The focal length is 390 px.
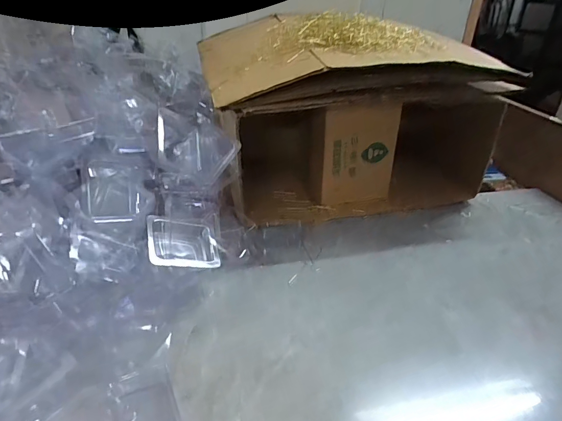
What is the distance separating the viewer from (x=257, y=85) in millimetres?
577

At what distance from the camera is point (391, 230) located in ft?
2.444

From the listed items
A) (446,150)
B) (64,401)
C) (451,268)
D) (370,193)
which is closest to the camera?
(64,401)

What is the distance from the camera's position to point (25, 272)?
1.421ft

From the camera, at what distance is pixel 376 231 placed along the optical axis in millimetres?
738

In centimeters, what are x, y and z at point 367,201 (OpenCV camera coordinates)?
(17.7, -1.8, 79.4)

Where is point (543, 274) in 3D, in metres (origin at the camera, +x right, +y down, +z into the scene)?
(0.436, 0.107, 0.639)

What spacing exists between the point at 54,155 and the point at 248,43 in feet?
1.354

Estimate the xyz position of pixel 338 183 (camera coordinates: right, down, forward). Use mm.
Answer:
(114, -52, 766)

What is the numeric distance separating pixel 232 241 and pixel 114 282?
21.6 cm

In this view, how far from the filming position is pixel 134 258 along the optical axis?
518 millimetres

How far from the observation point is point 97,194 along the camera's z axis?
1.734 feet

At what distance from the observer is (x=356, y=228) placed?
2.406 ft

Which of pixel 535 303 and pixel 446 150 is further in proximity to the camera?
pixel 446 150

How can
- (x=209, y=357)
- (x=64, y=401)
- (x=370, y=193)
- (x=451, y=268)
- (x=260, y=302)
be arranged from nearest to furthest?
(x=64, y=401) → (x=209, y=357) → (x=260, y=302) → (x=451, y=268) → (x=370, y=193)

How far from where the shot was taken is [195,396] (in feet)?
1.367

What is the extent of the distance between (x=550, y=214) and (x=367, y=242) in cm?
45.4

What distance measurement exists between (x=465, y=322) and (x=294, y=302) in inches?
9.46

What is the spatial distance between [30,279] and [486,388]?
527 millimetres

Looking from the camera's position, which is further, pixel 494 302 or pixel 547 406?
pixel 494 302

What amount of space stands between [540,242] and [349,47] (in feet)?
1.673

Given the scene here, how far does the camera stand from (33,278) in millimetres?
435

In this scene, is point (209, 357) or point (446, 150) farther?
point (446, 150)
